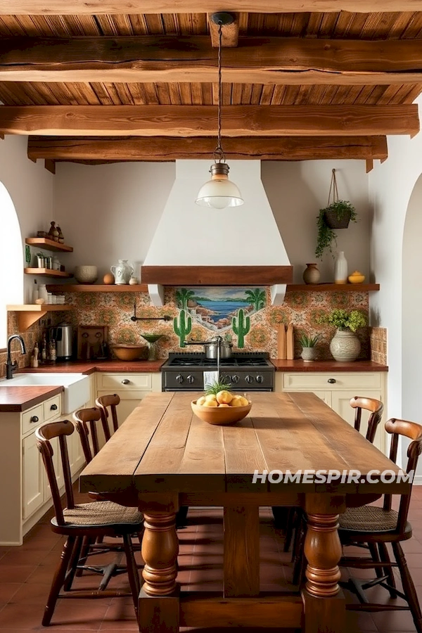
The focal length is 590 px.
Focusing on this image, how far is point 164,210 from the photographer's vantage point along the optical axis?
5375 millimetres

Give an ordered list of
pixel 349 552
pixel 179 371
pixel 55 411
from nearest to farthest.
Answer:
pixel 349 552, pixel 55 411, pixel 179 371

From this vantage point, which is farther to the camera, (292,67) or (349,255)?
(349,255)

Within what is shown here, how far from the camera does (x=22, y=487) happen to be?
11.3ft

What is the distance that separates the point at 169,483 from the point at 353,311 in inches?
155

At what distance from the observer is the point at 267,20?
3223 millimetres

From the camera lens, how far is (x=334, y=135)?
4.65 metres

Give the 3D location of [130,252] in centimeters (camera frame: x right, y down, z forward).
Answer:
(-80, -63, 588)

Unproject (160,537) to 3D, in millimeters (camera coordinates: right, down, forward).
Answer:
(-193, 849, 2260)

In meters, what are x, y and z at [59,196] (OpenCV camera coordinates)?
(-1.51, -1.19, 5.86)

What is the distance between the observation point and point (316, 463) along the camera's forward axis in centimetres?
220

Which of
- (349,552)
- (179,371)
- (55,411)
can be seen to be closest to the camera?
(349,552)

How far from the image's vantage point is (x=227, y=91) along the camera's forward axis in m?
4.20

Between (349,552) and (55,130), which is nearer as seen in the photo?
(349,552)

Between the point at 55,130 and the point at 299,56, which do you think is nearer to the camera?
the point at 299,56

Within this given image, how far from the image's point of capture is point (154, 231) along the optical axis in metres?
5.84

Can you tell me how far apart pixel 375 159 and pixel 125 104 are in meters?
2.40

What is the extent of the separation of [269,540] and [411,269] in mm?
2450

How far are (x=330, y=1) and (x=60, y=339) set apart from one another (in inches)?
153

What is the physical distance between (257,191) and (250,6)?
2577 millimetres

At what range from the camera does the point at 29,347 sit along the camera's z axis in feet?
17.0

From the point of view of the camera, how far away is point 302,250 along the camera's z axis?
5844mm

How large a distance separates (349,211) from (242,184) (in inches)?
41.5
